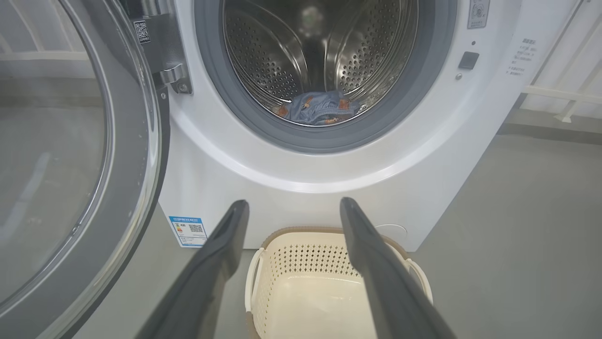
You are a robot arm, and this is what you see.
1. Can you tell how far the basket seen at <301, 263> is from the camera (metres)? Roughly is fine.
0.51 m
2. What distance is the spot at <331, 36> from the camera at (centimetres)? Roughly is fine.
57 cm
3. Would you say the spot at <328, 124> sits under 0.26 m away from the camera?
nope
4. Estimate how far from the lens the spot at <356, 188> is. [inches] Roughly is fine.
17 in
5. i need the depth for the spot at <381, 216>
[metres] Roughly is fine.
0.48 m
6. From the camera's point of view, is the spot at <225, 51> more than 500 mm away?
nope
